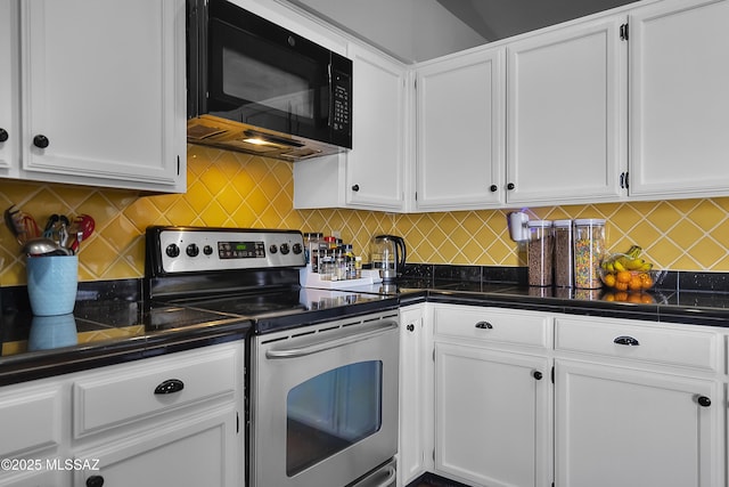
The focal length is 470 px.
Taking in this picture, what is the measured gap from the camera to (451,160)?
2.48 metres

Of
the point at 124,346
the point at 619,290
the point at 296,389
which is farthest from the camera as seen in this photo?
the point at 619,290

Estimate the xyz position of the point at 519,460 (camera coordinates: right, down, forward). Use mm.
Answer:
(635, 885, 1929)

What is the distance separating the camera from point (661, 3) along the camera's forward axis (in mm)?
1890

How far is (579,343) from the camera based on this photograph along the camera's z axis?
178cm

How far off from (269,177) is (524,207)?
4.04ft

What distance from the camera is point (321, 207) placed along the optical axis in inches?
89.5

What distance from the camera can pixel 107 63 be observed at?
1414mm

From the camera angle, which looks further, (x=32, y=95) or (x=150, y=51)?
(x=150, y=51)

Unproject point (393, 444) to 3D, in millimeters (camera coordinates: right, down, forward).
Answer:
(118, 818, 1925)

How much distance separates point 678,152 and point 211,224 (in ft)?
6.26

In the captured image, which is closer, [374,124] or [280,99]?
[280,99]

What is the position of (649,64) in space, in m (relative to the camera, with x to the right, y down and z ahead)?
(1.16, -0.73, 1.92)

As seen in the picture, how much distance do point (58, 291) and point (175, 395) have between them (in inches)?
20.9

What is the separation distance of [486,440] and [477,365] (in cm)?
32

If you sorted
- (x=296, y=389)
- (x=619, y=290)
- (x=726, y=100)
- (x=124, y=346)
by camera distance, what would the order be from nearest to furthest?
(x=124, y=346), (x=296, y=389), (x=726, y=100), (x=619, y=290)

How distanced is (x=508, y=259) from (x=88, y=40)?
210 centimetres

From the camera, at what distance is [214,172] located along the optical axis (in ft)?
6.58

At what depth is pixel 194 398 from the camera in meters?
1.23

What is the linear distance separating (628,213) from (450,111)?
100 centimetres

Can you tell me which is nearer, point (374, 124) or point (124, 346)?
point (124, 346)

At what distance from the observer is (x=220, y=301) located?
1.81 metres

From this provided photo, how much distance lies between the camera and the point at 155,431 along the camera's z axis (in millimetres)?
1153
